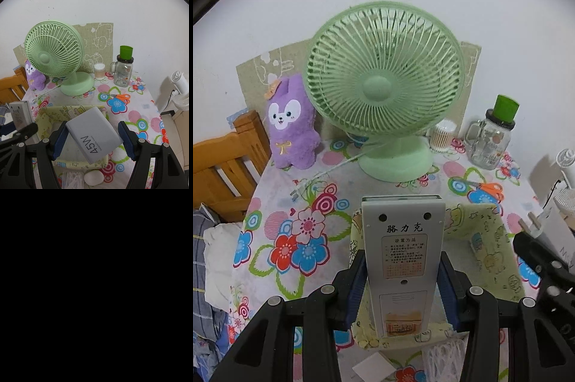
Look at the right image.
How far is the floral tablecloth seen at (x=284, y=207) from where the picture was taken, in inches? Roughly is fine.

The z-distance from the camera to the floral tablecloth seen at (x=284, y=207) is 14 in.

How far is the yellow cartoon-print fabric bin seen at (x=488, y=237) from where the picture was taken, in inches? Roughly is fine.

The z-distance from the camera to the yellow cartoon-print fabric bin seen at (x=488, y=237) is 9 in.

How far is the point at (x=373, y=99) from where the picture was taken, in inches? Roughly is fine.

The z-distance from the camera to the point at (x=373, y=99) is 8 in.

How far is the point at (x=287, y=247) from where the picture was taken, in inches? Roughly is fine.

The z-distance from the camera to the point at (x=287, y=247) is 12 in.

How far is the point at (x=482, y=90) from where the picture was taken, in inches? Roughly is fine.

The z-distance from the camera to the point at (x=482, y=90) is 16 in.

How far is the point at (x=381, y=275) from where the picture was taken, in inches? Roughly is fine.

The z-distance from the camera to the point at (x=381, y=275) is 4 in.

